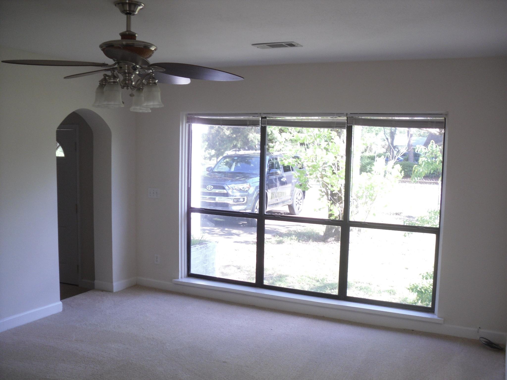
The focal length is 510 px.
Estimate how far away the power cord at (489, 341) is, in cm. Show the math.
Opposite edges: (477, 327), (504, 349)
True size ≈ 28.6 cm
Size in pixels = √((504 − 477)² + (349 − 327)²) = 35 px
Distance = focal length × true size ÷ size in pixels = 510 × 28.6 ÷ 35 = 416.7 cm
